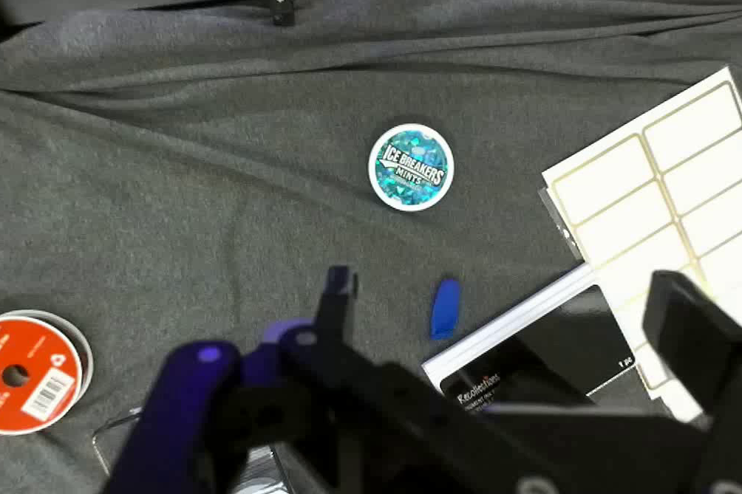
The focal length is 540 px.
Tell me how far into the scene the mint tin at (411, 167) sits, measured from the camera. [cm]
It's about 47.7 centimeters away.
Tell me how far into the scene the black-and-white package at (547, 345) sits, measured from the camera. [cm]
It's about 52.6 centimeters away.
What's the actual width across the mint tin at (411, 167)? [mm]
I'd estimate 76 millimeters.
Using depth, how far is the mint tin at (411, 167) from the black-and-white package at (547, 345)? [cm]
Straight line: 21.9 centimeters.
